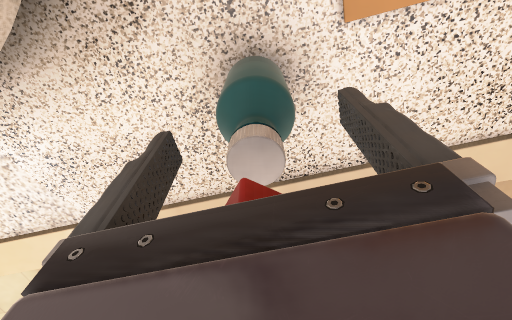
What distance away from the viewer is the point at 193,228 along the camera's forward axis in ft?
0.241

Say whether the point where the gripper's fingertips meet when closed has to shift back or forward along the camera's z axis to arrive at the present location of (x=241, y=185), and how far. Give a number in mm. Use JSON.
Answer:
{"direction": "back", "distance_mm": 85}

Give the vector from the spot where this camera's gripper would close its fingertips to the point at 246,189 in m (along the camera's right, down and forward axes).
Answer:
(-0.003, 0.032, -0.087)

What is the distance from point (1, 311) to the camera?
1.929 metres

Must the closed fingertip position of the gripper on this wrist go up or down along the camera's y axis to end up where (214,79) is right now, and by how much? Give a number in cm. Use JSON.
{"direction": "up", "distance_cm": 6.0}

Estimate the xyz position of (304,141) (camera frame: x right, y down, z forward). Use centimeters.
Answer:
(5.6, -2.1, 31.8)

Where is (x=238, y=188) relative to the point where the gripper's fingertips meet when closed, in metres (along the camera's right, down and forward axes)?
(-0.006, 0.032, -0.085)

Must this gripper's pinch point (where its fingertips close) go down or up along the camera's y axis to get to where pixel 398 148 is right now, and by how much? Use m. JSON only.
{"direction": "down", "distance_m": 0.018}

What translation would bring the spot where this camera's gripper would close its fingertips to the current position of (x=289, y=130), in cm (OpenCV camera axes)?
(2.5, 0.0, 1.7)

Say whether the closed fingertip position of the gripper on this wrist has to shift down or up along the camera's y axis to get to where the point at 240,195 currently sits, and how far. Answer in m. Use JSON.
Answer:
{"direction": "down", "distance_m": 0.034}

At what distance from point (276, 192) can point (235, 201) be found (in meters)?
0.018

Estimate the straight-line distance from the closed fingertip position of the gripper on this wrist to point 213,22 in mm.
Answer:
134

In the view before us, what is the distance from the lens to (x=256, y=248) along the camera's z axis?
6.2 centimetres

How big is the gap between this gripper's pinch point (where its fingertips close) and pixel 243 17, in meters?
0.131

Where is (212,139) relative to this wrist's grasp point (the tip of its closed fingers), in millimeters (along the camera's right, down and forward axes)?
(-49, -1, 131)

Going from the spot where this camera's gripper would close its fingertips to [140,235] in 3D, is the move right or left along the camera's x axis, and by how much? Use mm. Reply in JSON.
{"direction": "left", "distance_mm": 31}

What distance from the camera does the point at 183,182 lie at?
0.345 meters

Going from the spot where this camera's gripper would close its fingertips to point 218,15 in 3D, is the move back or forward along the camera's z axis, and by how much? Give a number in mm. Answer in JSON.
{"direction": "forward", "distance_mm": 70}
